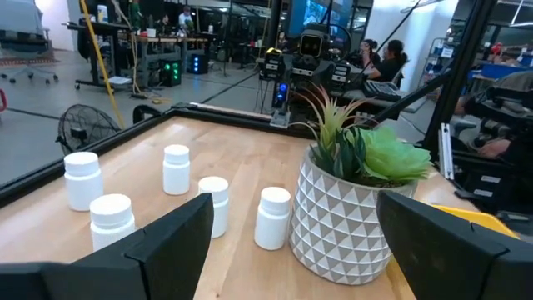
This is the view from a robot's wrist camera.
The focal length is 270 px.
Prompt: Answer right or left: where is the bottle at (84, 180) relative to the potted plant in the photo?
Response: Left

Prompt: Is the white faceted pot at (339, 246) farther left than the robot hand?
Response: No

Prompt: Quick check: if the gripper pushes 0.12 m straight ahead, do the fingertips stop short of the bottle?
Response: Yes

